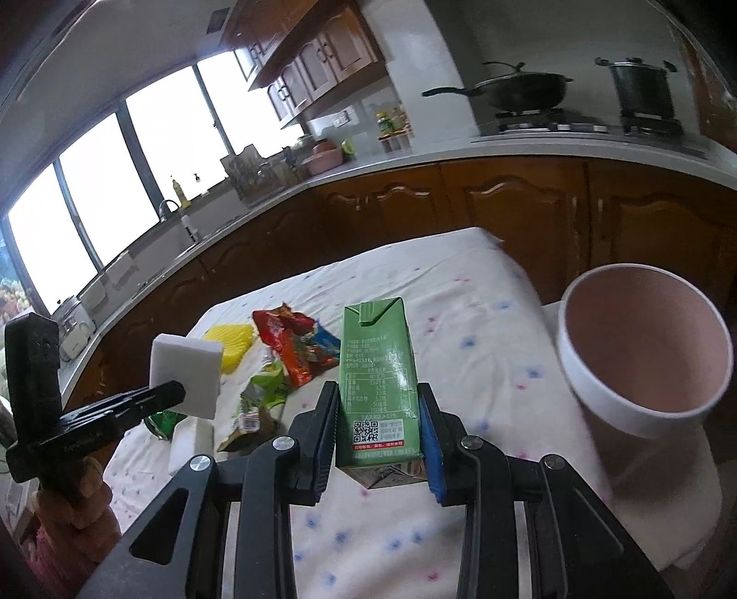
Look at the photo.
Which is more close to camera, the point at (475,508) or the point at (378,236)?
Answer: The point at (475,508)
Which is more close to camera, the point at (395,201) or the point at (275,210)?
Answer: The point at (395,201)
Which is more close to camera, the point at (464,452) or the point at (527,99)?
Answer: The point at (464,452)
Camera distance of the point at (542,127)?
Answer: Approx. 60.3 cm
What is the true 3D distance from the point at (527,99) to the point at (475,508)?
Answer: Approx. 100.4 cm
